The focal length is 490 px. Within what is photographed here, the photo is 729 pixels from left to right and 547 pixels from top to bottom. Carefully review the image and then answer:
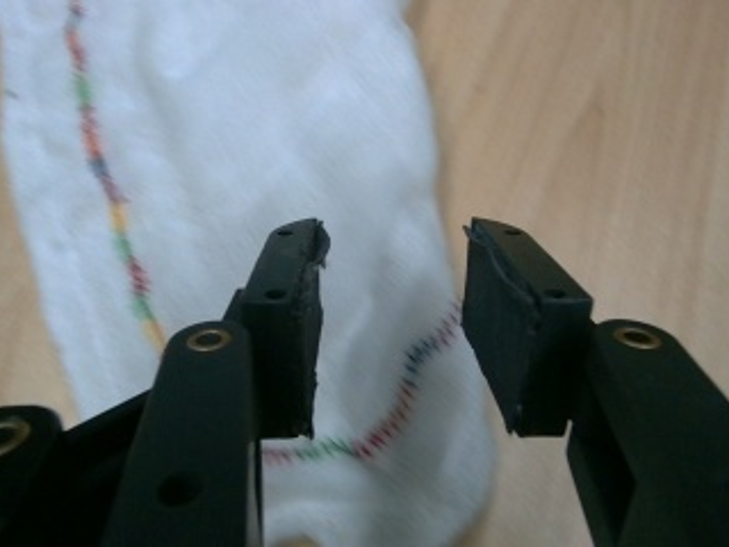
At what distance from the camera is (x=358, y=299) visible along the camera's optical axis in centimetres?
13.7

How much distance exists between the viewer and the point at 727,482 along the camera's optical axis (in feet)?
0.16

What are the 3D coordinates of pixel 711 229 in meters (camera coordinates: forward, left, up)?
(0.147, -0.103, 0.013)

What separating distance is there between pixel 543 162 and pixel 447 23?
0.07 metres

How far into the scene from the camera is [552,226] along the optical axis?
0.15m

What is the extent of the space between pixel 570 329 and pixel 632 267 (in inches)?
3.35

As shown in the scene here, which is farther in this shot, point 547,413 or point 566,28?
point 566,28

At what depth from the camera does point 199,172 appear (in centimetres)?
15.5

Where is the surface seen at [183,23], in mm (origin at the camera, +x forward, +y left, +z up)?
(179, 66, 92)

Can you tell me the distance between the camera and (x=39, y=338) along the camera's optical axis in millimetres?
135

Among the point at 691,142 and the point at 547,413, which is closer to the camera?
the point at 547,413

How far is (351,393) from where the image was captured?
128 millimetres

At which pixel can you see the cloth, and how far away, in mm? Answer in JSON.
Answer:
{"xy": [222, 172], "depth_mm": 155}

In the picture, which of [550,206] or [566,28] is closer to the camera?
[550,206]

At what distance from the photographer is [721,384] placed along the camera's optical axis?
129mm

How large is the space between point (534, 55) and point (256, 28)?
9.9 cm

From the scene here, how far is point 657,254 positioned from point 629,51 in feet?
0.26

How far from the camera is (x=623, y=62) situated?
0.561 ft
